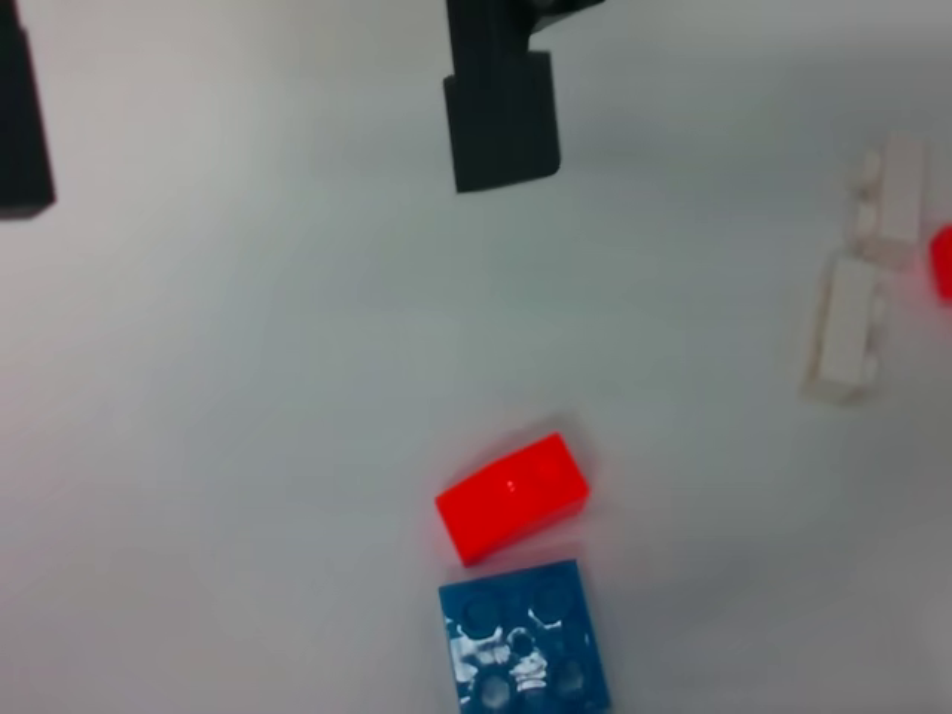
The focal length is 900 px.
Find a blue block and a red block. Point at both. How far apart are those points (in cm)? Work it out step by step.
Blue block: pixel (524, 650), depth ≈ 18.8 cm
Red block: pixel (533, 487), depth ≈ 19.4 cm
Difference in the image plane ≈ 3.3 cm
Depth difference = 19.4 − 18.8 = 0.6 cm
Total distance = √(difference in the image plane² + depth difference²) = √(3.3² + 0.6²) = 3.4 cm
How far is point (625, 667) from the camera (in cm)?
19.5
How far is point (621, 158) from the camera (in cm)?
23.9
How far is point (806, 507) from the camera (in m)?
0.206
